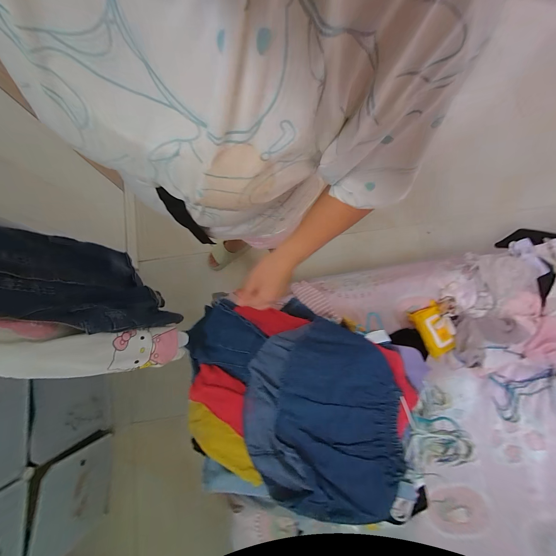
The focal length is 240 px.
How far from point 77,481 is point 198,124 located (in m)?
1.360

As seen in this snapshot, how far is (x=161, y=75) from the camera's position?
7.37 inches

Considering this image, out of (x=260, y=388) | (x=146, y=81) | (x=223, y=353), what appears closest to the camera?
(x=146, y=81)

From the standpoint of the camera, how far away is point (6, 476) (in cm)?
71.5

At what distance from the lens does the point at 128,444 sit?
113.4 centimetres

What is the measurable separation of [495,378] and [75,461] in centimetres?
153.7

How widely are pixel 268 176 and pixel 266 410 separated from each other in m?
0.476

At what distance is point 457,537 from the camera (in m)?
0.708

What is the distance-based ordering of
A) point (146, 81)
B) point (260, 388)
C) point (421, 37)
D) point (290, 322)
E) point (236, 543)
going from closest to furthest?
point (421, 37)
point (146, 81)
point (260, 388)
point (290, 322)
point (236, 543)

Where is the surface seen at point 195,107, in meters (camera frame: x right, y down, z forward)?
(-0.066, -0.137, 0.194)

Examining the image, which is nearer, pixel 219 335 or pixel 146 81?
pixel 146 81

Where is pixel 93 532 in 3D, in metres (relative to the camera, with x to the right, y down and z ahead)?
(-0.778, 1.073, 1.018)

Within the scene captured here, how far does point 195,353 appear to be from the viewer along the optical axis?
2.169 feet

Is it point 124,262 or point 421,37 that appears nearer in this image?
point 421,37

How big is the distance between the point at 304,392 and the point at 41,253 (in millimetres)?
572

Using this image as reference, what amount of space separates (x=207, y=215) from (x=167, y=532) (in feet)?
4.871

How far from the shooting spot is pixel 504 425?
29.69 inches

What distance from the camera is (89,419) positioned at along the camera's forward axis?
101.9cm

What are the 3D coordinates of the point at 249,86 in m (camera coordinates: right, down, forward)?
(-0.021, -0.138, 0.174)

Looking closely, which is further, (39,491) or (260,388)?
(39,491)

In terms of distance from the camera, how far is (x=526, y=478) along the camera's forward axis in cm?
71.7

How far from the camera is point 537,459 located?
731 mm

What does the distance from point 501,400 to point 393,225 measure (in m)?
0.946
